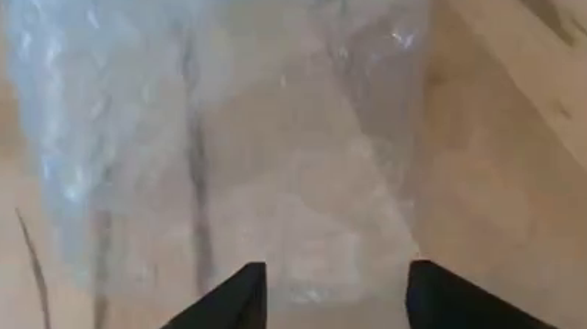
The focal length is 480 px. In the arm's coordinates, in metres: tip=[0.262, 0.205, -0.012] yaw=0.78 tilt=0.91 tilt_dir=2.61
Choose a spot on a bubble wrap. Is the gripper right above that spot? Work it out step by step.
Bubble wrap: at (217, 49)
Going straight down, the gripper lands at: (346, 286)
Offset right in the picture ≈ -0.044 m
Offset up in the picture ≈ 0.095 m
Picture right, in the arm's axes = (cos(yaw), sin(yaw)) = (cos(0.78), sin(0.78)) = (0.711, 0.703)
Picture up, in the arm's axes = (-sin(yaw), cos(yaw)) = (-0.703, 0.711)
Move = offset right × picture right + offset up × picture up = -0.044 × (0.711, 0.703) + 0.095 × (-0.703, 0.711) = (-0.098, 0.037) m
Target = tip + move = (0.262, 0.205) + (-0.098, 0.037) = (0.164, 0.242) m
Distance to move = √((-0.098)² + 0.037²) = 0.105 m
Lined up (within 0.02 m)? 0.105 ≥ 0.02, so no
